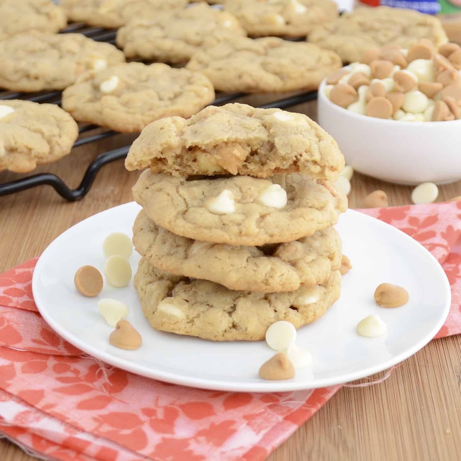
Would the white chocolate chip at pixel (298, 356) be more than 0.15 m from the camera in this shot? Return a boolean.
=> True
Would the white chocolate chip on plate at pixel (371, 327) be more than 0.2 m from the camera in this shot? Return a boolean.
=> True
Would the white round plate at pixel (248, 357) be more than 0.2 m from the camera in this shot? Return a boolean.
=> True
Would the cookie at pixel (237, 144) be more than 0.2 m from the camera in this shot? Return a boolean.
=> True
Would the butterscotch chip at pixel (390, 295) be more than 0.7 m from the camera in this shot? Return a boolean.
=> False
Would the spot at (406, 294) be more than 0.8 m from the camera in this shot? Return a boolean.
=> False
